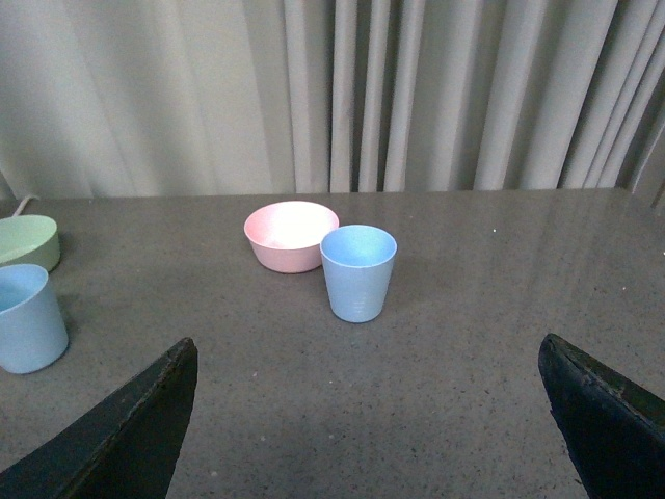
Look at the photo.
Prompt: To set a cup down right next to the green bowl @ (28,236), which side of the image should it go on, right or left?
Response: Left

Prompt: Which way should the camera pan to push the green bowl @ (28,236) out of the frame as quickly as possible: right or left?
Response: Right

